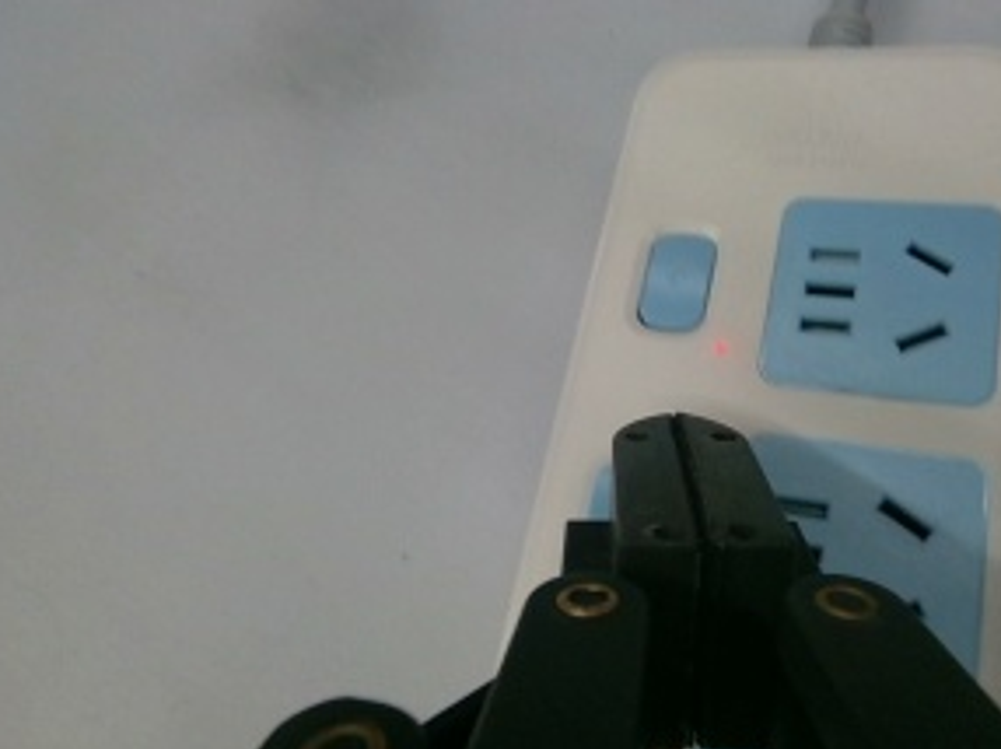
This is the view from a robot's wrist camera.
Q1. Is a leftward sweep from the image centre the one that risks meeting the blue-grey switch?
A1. no

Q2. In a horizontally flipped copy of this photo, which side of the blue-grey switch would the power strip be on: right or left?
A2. left

